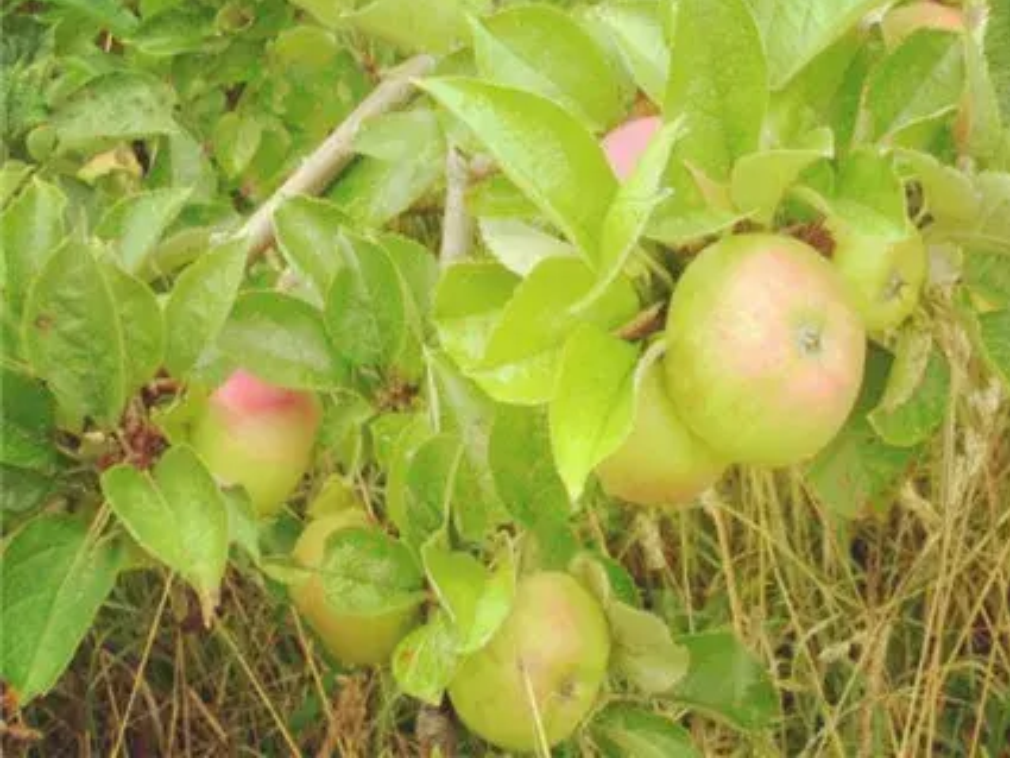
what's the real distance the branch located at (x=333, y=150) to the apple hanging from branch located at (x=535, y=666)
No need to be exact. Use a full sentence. The vector from the branch located at (x=333, y=150) to the apple hanging from branch located at (x=535, y=666) has a length of 244 millimeters.
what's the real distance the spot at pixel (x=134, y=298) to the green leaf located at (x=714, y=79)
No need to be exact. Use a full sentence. The vector from the spot at pixel (x=134, y=298) to the green leaf located at (x=714, y=79) has a length of 225 millimeters.
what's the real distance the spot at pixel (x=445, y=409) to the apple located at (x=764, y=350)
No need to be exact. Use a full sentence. The vector from the spot at pixel (x=445, y=409) to the apple located at (x=764, y=350) has a length of 162 millimeters.
